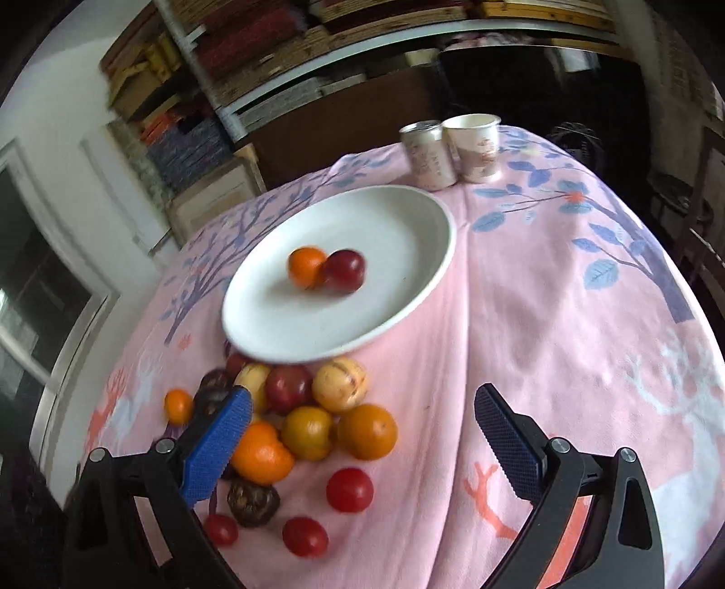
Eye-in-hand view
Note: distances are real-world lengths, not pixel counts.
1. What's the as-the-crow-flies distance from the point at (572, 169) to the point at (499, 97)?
Around 75.0 cm.
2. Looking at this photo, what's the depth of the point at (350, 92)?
Around 84.0 cm.
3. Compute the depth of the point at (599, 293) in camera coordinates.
Around 16.0 cm.
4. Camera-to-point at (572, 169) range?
Around 25.5 cm.
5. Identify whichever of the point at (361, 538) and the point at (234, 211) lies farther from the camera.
The point at (234, 211).
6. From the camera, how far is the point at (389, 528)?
Around 12.8 cm.
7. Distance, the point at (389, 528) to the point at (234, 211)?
Around 69.6 cm.
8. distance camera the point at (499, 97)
Around 69.4 cm.
